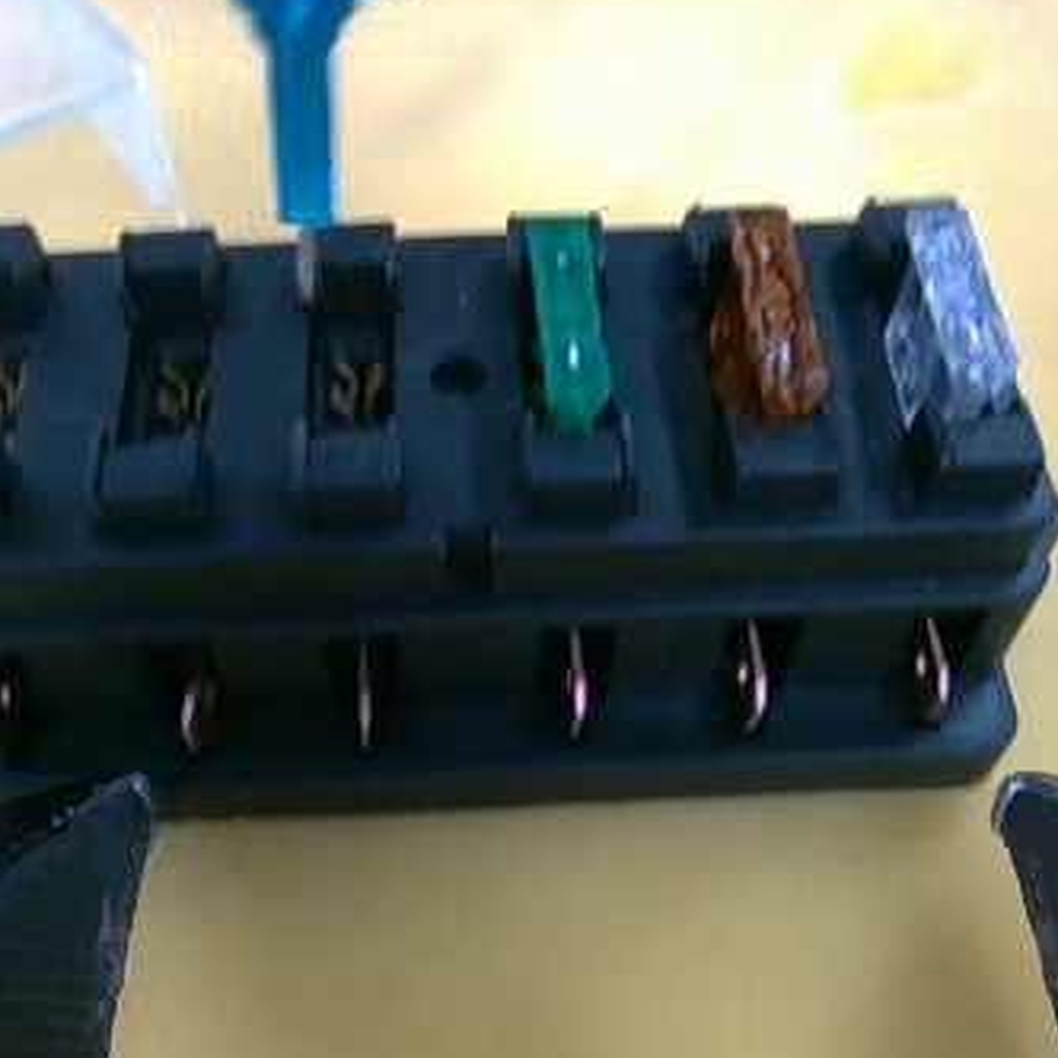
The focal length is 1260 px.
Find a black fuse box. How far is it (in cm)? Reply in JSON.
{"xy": [246, 527], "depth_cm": 9.7}
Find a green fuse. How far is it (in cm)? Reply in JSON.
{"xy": [559, 243], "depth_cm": 10.3}
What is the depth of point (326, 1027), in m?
0.106
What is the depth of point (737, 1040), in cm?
10.4
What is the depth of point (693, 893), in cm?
11.1
